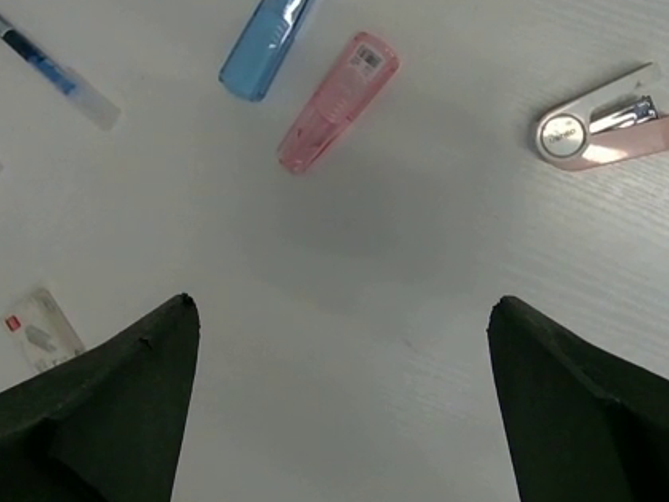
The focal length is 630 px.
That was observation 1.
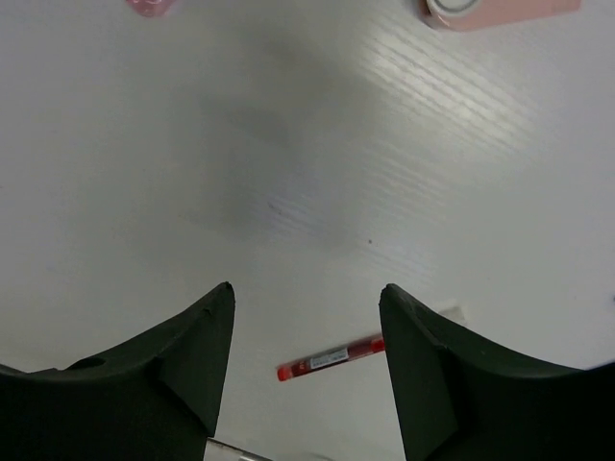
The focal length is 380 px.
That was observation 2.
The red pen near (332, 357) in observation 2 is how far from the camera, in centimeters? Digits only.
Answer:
27.4
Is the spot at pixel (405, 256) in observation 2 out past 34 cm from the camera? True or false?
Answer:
False.
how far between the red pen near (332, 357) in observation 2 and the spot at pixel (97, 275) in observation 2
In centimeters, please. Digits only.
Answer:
17.3
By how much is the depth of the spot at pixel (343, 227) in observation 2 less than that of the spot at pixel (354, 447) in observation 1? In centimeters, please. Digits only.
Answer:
14.6
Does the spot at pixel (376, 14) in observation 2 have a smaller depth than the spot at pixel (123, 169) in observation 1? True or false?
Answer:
True.
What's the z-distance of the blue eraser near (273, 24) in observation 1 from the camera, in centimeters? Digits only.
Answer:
32.6
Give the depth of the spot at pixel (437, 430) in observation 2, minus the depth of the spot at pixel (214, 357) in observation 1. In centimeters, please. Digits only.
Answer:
-30.4
